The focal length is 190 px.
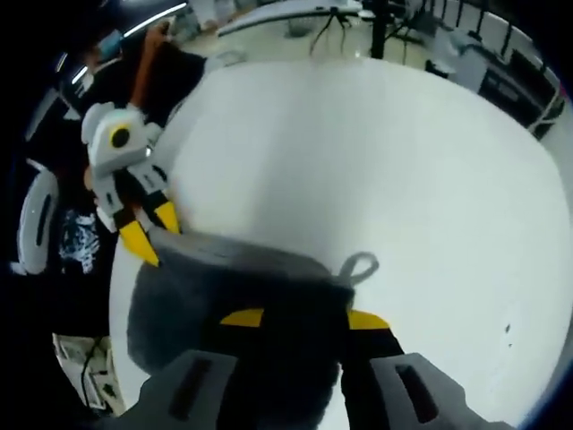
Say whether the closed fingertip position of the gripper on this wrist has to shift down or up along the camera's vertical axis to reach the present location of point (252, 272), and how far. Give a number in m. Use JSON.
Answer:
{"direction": "up", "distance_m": 0.021}

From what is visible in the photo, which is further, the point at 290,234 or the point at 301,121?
the point at 301,121

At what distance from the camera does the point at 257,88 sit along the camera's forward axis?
26.9cm

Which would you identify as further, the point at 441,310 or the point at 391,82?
the point at 391,82

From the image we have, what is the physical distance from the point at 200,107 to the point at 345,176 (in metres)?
0.308

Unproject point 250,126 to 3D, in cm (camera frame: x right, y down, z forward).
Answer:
(-6.5, -13.2, 23.4)

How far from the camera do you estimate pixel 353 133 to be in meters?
0.207

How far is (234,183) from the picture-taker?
0.206 metres

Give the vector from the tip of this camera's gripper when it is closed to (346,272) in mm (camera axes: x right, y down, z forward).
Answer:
(32, -11, 31)

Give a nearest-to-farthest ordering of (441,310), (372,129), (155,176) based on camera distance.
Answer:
(441,310) < (155,176) < (372,129)

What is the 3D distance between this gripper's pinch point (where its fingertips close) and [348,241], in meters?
0.065

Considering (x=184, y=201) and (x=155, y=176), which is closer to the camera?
(x=155, y=176)

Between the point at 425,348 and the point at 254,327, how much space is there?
0.543 feet

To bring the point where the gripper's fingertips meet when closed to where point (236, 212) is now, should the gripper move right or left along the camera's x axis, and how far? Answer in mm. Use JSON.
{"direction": "left", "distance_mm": 75}

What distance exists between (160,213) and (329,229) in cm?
17.1

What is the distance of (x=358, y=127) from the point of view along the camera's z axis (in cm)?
20.9

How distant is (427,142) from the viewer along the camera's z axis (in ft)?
0.622

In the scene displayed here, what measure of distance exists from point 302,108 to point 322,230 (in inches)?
6.96

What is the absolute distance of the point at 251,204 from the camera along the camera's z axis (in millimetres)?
194

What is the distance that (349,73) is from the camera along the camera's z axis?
0.256 metres

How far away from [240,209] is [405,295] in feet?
0.604

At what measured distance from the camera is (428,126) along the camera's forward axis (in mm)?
198

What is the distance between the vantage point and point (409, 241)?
15.8 centimetres

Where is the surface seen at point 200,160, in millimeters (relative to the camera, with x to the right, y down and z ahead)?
(-132, -84, 228)

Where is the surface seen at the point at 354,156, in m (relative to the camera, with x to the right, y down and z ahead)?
(0.063, -0.073, 0.196)

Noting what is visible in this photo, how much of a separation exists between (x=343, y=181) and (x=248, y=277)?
0.427 feet

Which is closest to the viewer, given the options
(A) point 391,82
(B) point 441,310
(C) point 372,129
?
(B) point 441,310
